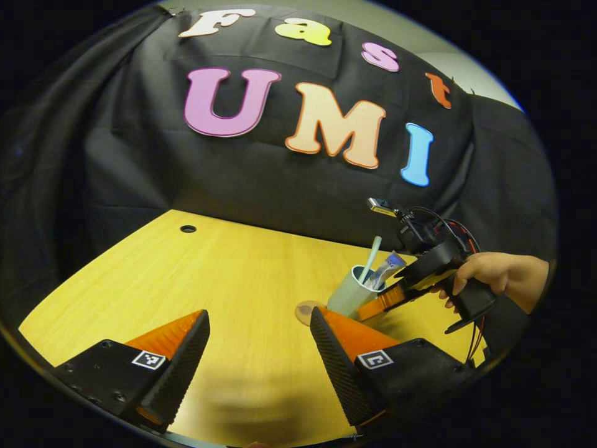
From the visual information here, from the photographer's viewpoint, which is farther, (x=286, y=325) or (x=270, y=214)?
(x=270, y=214)

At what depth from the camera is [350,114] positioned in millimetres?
576

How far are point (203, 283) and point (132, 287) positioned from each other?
0.146 metres

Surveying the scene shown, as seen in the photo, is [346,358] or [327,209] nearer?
[346,358]

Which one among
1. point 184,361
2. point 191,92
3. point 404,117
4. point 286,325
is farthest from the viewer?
point 404,117

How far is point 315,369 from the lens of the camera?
0.229 meters

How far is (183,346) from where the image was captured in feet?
0.244

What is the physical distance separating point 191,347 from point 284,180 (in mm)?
611

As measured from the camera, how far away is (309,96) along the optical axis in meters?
0.527

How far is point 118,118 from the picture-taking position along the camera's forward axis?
37.1 cm

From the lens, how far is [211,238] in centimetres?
53.2

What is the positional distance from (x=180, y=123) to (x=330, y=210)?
24.41 inches

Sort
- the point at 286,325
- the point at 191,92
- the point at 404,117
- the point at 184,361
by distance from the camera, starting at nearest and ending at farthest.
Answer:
the point at 184,361
the point at 286,325
the point at 191,92
the point at 404,117

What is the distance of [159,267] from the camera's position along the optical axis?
338 millimetres

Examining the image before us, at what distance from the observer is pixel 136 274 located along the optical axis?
0.288m

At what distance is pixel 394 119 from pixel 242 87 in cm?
55.6

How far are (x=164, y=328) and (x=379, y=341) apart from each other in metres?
0.132

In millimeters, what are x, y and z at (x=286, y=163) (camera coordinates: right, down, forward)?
(-34, -221, 614)

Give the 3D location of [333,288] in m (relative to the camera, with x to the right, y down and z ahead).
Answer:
(0.091, 0.179, 0.467)

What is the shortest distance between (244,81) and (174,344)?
27.89 inches

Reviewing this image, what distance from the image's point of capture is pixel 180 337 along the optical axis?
0.269 feet

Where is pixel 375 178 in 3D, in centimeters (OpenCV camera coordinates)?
(29.1, -18.9, 68.7)

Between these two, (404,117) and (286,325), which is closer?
(286,325)
